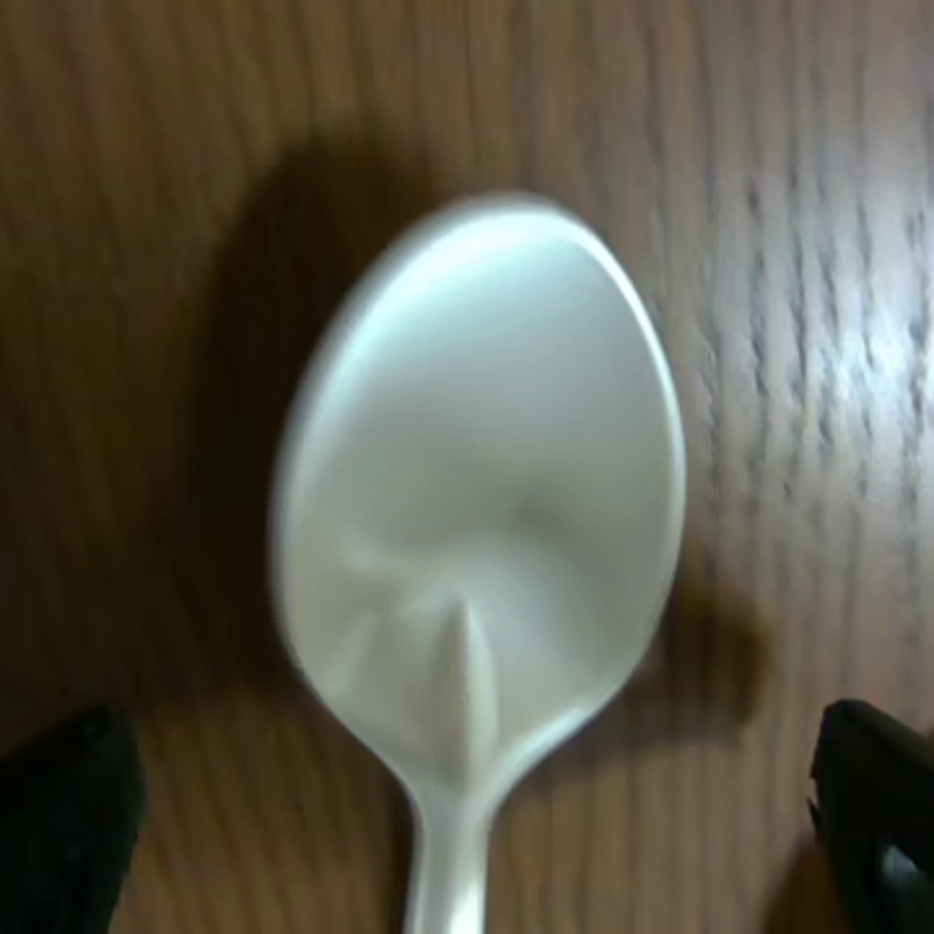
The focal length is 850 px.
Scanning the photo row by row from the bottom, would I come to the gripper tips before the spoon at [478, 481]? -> Yes.
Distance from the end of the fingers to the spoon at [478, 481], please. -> 3.7 cm.
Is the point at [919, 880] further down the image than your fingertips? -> Yes.
